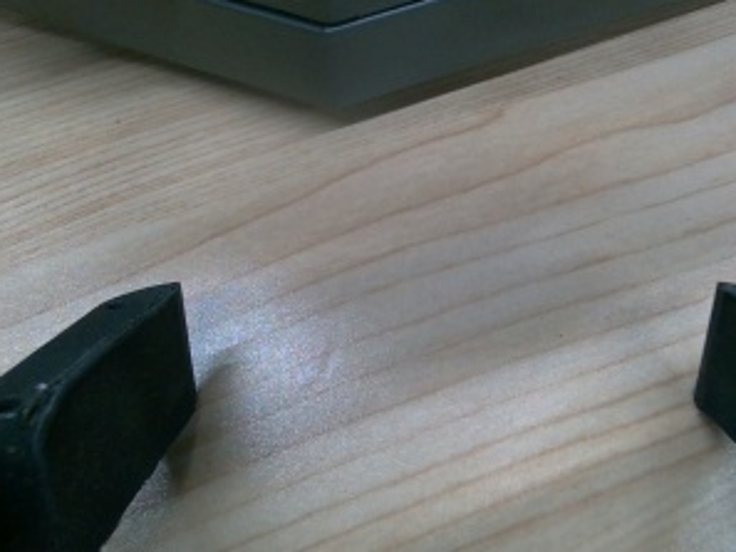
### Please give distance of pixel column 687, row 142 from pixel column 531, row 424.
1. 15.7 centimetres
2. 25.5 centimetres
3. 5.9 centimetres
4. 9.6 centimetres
4. 9.6 centimetres

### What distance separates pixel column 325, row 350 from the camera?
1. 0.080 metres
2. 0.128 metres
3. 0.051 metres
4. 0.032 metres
2. 0.128 metres

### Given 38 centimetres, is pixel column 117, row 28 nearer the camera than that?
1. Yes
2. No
1. Yes

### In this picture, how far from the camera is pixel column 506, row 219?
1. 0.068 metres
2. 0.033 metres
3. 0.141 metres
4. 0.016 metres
3. 0.141 metres

